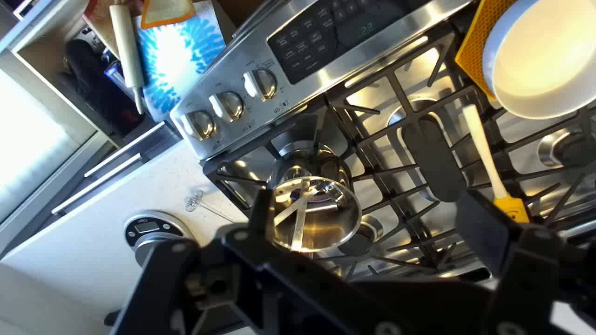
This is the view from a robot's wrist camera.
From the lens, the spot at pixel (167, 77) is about 1218mm away.
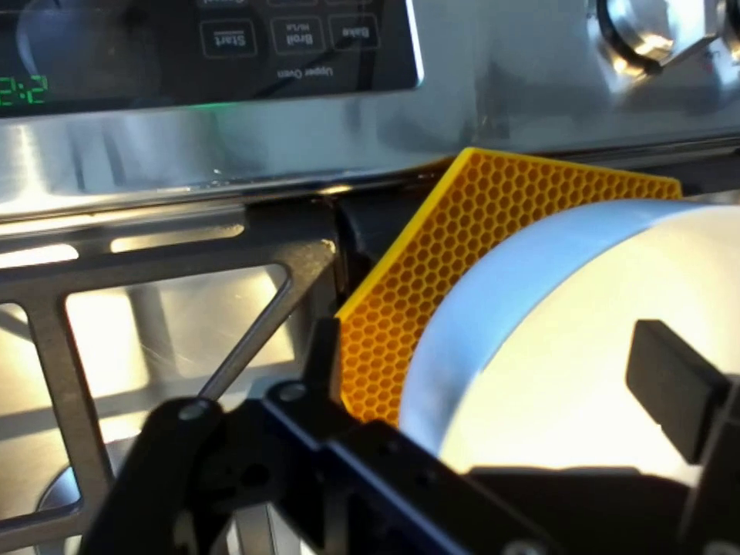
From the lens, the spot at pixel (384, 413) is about 229mm away.
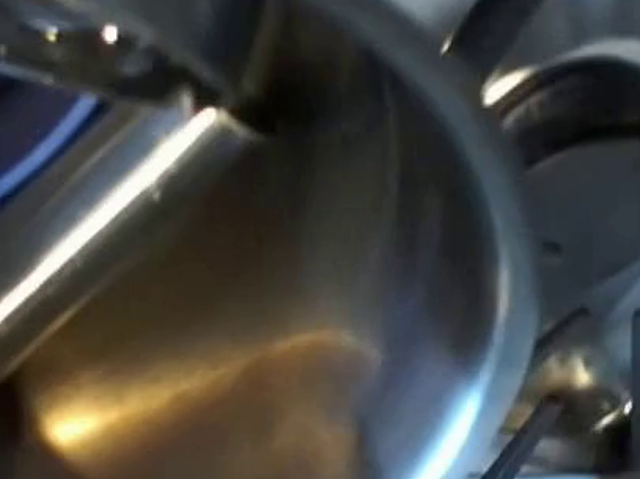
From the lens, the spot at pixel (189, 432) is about 211mm away.
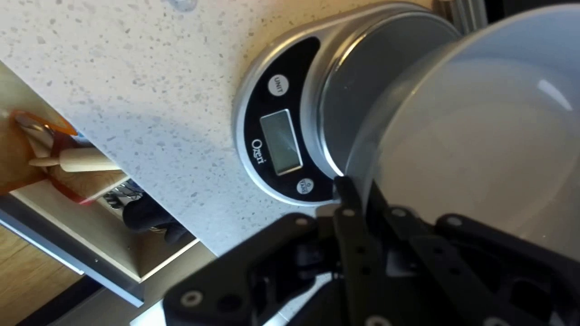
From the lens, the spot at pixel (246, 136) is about 253mm away.
